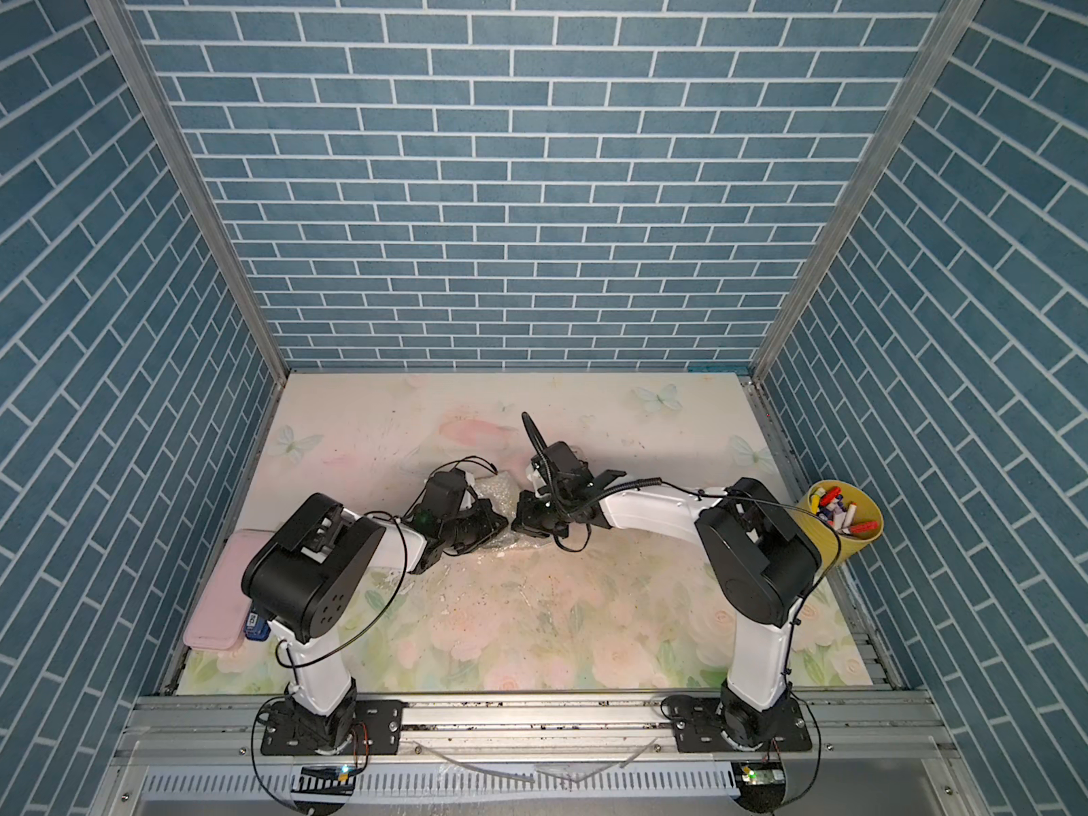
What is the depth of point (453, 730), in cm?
76.4
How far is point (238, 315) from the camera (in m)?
1.087
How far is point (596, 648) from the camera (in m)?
0.830
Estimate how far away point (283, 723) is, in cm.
74.8
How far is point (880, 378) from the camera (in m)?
0.874
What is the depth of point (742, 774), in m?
0.756
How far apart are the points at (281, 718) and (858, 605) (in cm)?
101.5
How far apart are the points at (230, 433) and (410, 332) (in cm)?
44.6
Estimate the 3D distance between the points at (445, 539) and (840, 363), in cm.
83.2
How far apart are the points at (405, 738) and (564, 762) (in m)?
0.237
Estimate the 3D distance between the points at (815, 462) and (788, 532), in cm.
65.1
